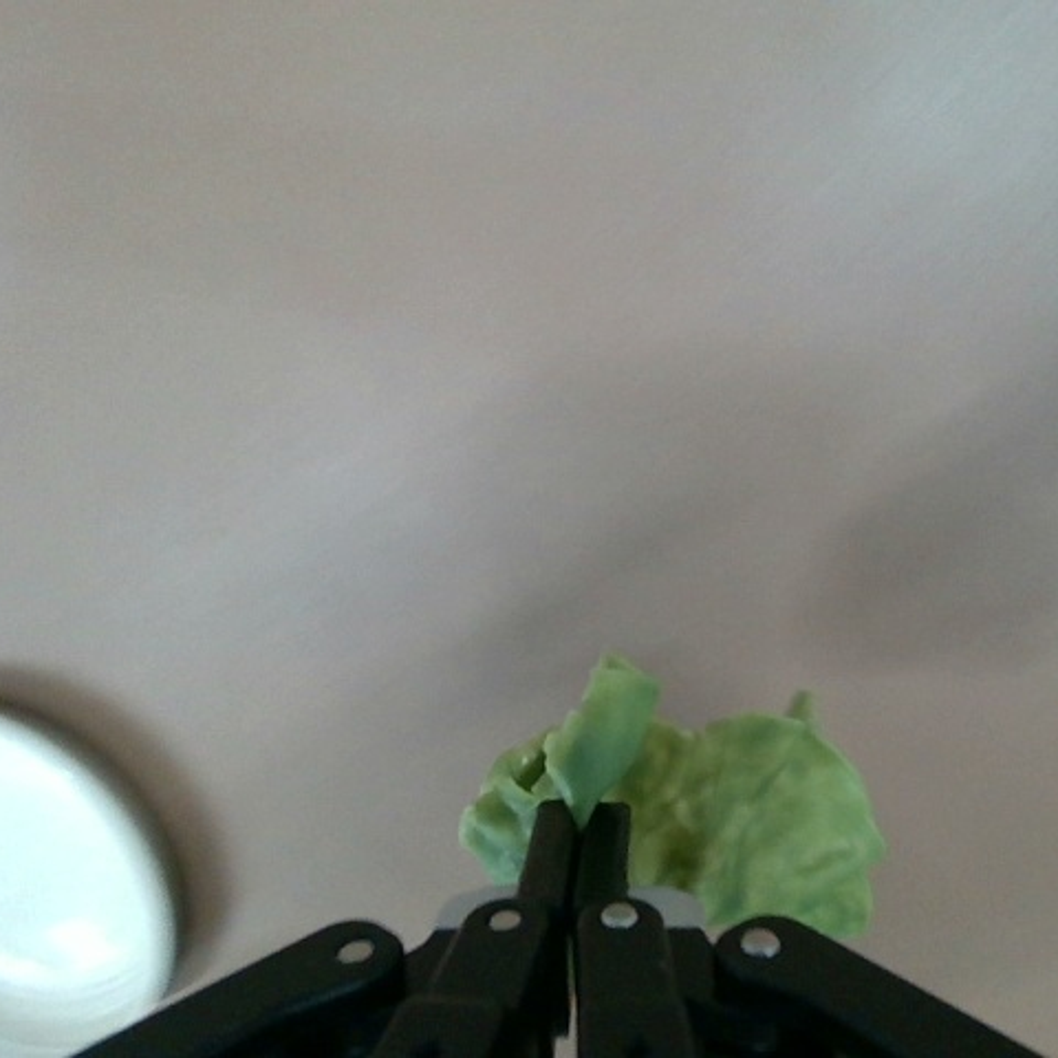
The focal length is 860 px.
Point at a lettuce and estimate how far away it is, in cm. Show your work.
Pixel: (750, 814)
Opposite edges: (501, 758), (879, 835)
Size in the image = sqrt((879 - 501)^2 + (835 - 758)^2) = 386 px
Real size: about 7.5 cm
Distance = focal length * real size / size in the image = 860 * 7.5 / 386 = 16.7 cm
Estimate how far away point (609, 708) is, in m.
0.160
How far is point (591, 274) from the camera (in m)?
0.299
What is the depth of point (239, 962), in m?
0.425
